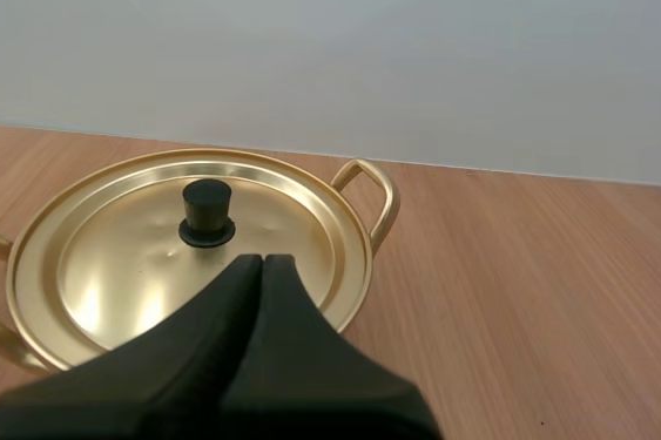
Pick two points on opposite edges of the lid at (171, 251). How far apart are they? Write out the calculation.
True size: about 16.6 cm
Endpoints: (8, 275), (361, 225)
Size in the image = sqrt((361 - 8)^2 + (275 - 225)^2) = 357 px
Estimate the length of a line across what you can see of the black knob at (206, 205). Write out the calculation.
True size: about 3.2 cm
Endpoints: (206, 178), (206, 246)
Size in the image = 246 - 178 = 68 px
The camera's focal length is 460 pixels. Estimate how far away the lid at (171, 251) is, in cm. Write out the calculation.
Depth = focal length * true size / size in the image = 460 * 16.6 / 357 = 21.4 cm
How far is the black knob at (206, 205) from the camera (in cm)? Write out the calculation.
Depth = focal length * true size / size in the image = 460 * 3.2 / 68 = 21.6 cm
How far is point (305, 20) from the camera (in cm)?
37.8
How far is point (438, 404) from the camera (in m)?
0.240
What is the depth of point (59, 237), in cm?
21.7
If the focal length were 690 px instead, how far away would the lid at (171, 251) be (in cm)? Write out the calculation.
Depth = focal length * true size / size in the image = 690 * 16.6 / 357 = 32.1 cm
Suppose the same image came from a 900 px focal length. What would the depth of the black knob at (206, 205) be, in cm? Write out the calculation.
Depth = focal length * true size / size in the image = 900 * 3.2 / 68 = 42.4 cm
